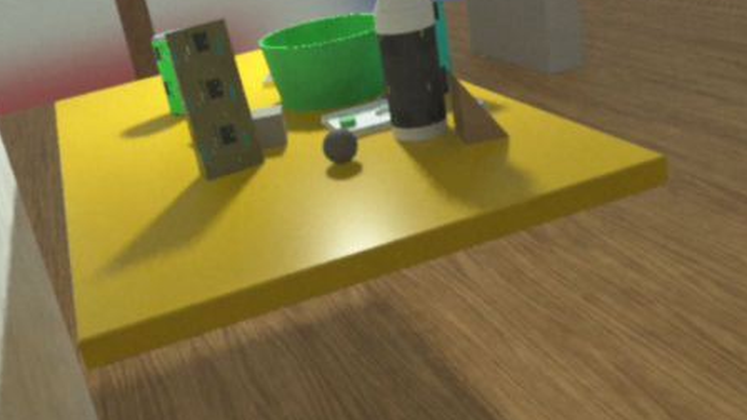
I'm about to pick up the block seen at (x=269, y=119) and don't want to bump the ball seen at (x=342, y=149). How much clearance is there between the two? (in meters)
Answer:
about 0.102 metres
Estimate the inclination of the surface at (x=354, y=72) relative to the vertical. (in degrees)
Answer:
about 10 deg
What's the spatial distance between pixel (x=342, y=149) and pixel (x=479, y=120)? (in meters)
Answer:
about 0.151 metres
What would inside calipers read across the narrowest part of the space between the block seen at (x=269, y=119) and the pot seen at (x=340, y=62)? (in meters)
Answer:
about 0.088 metres
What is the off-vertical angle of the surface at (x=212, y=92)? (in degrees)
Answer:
about 11 deg
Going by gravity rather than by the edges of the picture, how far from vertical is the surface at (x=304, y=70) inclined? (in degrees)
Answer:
about 9 deg
